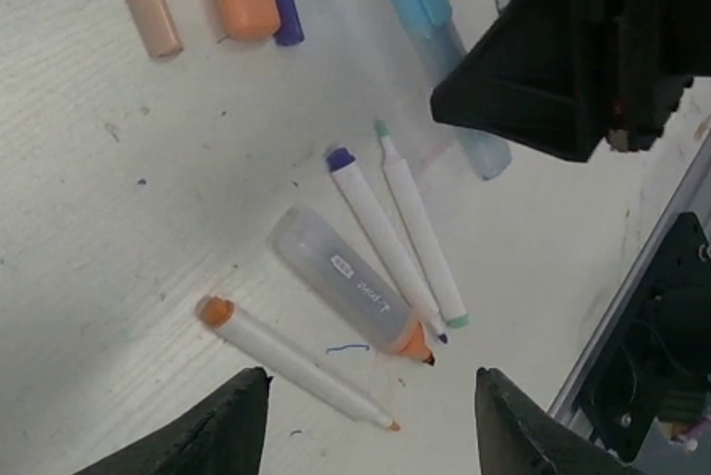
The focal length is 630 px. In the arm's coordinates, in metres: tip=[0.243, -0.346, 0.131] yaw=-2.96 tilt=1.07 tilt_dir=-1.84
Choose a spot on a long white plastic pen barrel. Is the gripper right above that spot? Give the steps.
Long white plastic pen barrel: pixel (227, 320)
Spot straight below the gripper: (184, 348)
Offset right in the picture ≈ 0.013 m
Offset up in the picture ≈ 0.011 m
Picture right, in the arm's axes = (cos(yaw), sin(yaw)) = (cos(-2.96), sin(-2.96)) = (-0.984, -0.181)
Picture up, in the arm's axes = (-sin(yaw), cos(yaw)) = (0.181, -0.984)
Move = offset right × picture right + offset up × picture up = 0.013 × (-0.984, -0.181) + 0.011 × (0.181, -0.984) = (-0.011, -0.013) m
New position = tip + move = (0.243, -0.346) + (-0.011, -0.013) = (0.232, -0.359) m
Distance to move = √((-0.011)² + (-0.013)²) = 0.017 m
Lined up (within 0.02 m)? 0.017 < 0.02, so yes
